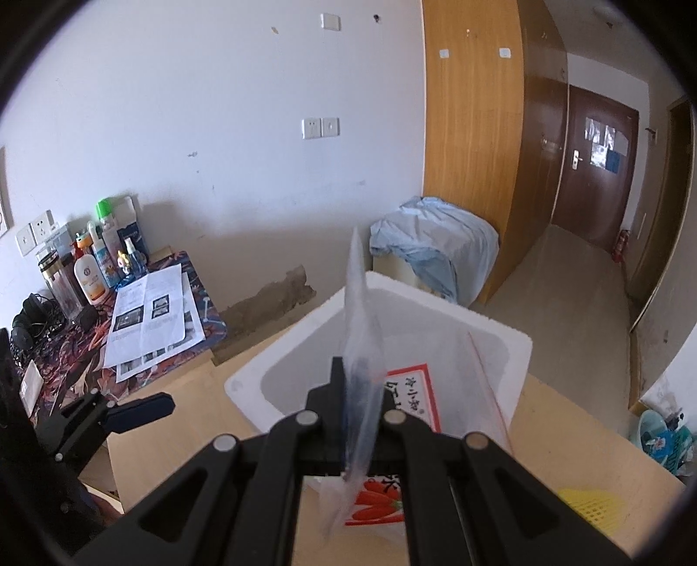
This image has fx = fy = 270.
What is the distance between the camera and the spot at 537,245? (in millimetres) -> Depth: 2264 millimetres.
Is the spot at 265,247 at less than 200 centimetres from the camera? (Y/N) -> Y
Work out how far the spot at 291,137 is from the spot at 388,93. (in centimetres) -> Close to 59.0 centimetres.
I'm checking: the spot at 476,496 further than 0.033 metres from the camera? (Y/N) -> Y
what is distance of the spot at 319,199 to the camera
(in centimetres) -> I'd estimate 110.5 centimetres.
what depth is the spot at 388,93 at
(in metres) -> 1.023 metres.
